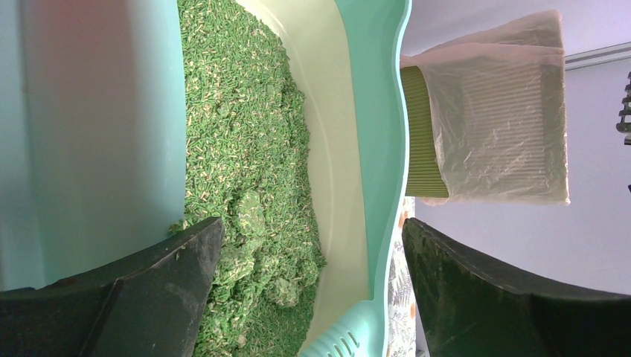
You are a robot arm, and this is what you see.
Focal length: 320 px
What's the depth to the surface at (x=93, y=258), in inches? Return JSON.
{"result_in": 5.0}
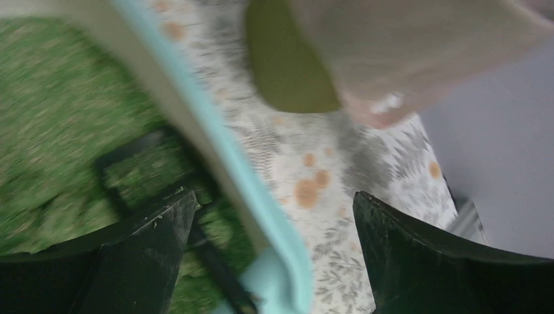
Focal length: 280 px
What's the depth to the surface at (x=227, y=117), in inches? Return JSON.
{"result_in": 15.6}
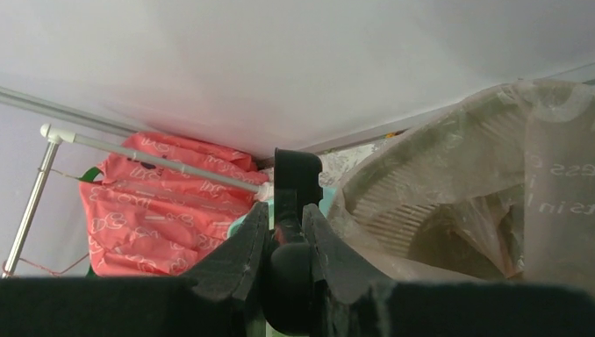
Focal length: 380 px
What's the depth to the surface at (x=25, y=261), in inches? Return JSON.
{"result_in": 32.2}
